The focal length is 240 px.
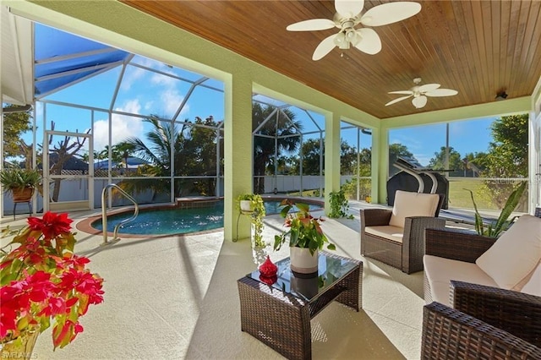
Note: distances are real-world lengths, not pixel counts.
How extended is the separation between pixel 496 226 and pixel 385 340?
6.50 feet

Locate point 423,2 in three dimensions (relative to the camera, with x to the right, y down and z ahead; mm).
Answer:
(1665, -1922, 2619)

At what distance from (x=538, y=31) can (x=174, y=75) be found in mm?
6982

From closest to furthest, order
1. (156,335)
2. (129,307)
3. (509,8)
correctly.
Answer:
(156,335)
(129,307)
(509,8)

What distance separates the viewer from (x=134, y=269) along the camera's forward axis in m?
2.72

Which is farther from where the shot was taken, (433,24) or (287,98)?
(287,98)

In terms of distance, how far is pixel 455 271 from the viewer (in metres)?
1.78

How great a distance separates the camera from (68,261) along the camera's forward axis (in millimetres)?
899

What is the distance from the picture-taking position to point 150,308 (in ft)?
6.50

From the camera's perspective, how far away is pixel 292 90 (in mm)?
4820

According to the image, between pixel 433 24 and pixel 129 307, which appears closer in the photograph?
pixel 129 307

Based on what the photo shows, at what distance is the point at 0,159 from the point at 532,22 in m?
8.44

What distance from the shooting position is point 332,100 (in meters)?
5.90

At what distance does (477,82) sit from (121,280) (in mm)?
6907

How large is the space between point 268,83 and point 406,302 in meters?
3.78

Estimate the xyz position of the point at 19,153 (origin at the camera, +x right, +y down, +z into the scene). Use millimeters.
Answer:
(-5867, -623, 5648)

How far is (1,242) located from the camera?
132 inches

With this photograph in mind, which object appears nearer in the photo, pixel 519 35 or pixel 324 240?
pixel 324 240

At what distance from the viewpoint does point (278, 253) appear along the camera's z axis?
3.33 m

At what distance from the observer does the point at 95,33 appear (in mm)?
2715

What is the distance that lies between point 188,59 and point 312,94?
2887 mm

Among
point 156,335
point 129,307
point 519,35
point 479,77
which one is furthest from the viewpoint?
point 479,77

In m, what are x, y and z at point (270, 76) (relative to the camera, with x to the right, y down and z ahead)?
(-0.01, -1.87, 4.35)
